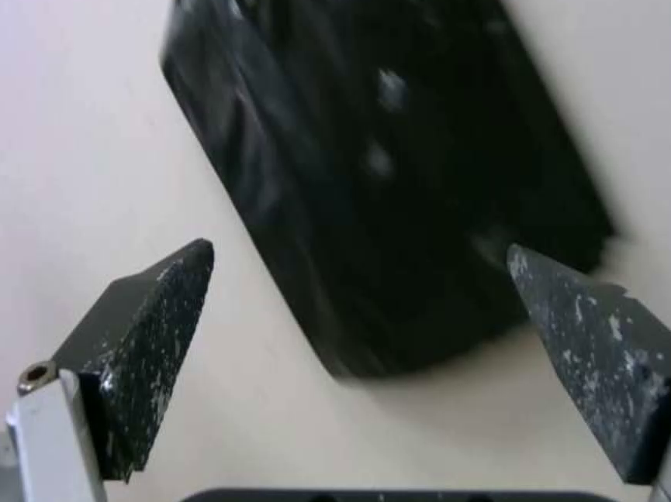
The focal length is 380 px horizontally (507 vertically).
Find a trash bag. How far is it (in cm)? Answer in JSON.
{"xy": [363, 97], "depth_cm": 28.5}
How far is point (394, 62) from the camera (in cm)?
26.8
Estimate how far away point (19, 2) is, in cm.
45.9
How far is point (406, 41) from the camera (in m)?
0.260
